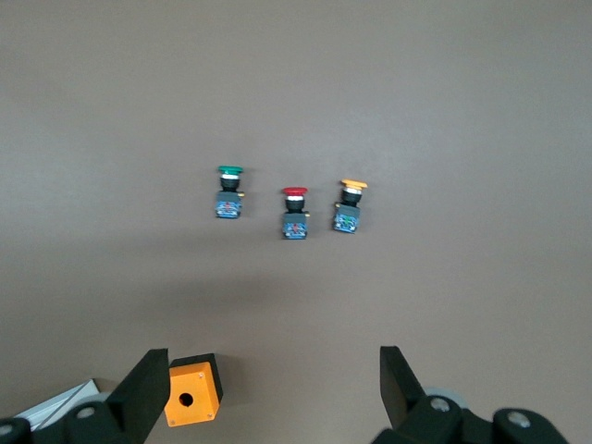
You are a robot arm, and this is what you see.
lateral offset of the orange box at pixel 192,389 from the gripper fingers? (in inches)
Looks like 5.6 in left.
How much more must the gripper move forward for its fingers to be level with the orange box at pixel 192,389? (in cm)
Approx. 34.5 cm.
